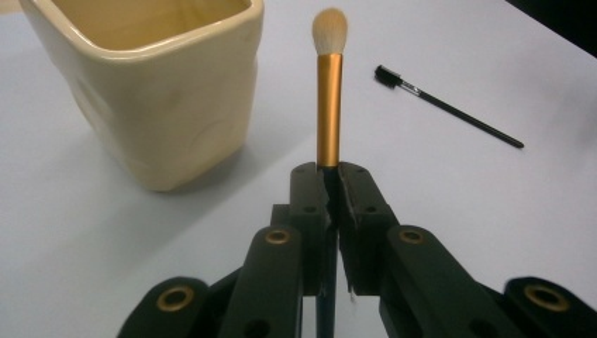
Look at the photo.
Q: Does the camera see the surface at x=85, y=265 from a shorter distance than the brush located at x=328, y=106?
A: No.
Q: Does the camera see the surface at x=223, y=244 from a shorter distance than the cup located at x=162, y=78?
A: No.
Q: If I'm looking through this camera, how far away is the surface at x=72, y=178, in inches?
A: About 7.3 inches.
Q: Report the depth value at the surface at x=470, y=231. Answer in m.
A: About 0.233 metres.
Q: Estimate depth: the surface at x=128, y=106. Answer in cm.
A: About 12.0 centimetres.
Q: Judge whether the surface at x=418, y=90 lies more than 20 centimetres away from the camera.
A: Yes.
